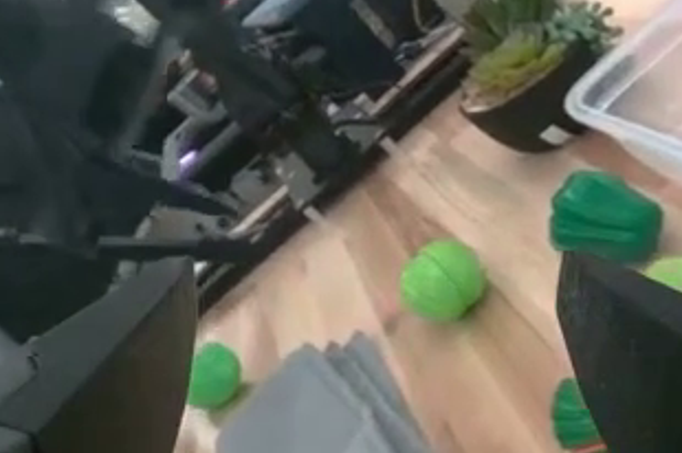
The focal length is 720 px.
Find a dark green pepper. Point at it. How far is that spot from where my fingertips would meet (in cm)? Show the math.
Where the fingertips would meet: pixel (381, 278), depth ≈ 10.9 cm
Dark green pepper: pixel (608, 221), depth ≈ 35.4 cm
Ahead = object depth - fingertip depth = 35.4 - 10.9 = 24.5 cm
Right of the fingertips ≈ 13.6 cm
Down from the fingertips ≈ 1.3 cm
Straight-line distance = √(ahead² + right² + down²) = √(24.5² + 13.6² + 1.3²) = 28.1 cm
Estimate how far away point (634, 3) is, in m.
0.598
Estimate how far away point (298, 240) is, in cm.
74.5
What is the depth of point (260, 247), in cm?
77.2
